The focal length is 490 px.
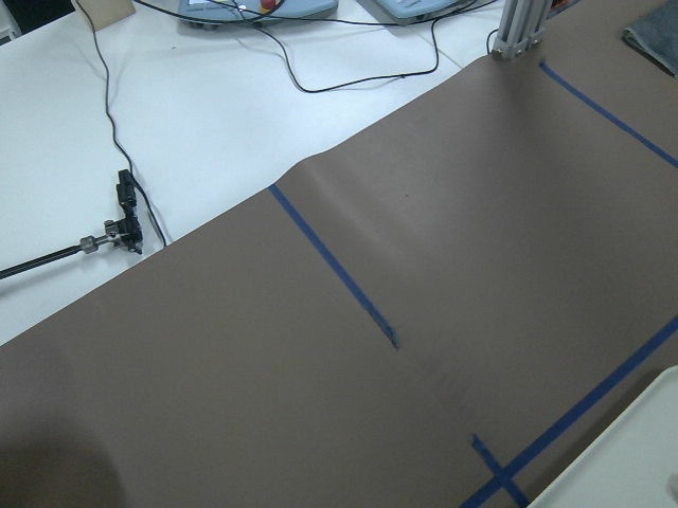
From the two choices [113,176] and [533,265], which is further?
[113,176]

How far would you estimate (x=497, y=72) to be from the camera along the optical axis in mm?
668

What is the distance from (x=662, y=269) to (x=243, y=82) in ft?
1.891

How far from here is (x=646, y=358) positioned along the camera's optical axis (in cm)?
47.5

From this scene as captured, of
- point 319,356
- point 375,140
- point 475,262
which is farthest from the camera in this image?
point 375,140

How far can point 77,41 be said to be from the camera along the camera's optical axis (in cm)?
77.3

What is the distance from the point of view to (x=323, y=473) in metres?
0.450

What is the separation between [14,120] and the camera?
2.297 feet

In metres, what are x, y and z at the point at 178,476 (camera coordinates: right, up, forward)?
(-0.150, -0.205, 0.458)

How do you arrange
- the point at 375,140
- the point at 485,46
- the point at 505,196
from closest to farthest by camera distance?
the point at 505,196 < the point at 375,140 < the point at 485,46

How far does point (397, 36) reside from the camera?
72.5 centimetres

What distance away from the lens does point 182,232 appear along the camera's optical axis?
0.589 metres

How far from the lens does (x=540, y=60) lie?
0.671m

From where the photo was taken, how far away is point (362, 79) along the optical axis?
2.255 feet

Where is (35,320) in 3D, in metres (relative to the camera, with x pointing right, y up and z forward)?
(-0.339, -0.071, 0.548)

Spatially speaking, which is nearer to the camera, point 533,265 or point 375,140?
point 533,265

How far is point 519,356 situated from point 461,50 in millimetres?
448

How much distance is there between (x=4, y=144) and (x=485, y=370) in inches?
27.20

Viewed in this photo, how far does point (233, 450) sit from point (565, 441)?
1.001 ft

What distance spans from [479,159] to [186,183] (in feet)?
1.196

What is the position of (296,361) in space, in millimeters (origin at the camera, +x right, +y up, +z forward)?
(-44, -106, 499)

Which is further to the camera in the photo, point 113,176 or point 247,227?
point 113,176

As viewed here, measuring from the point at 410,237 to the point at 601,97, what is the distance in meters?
0.326
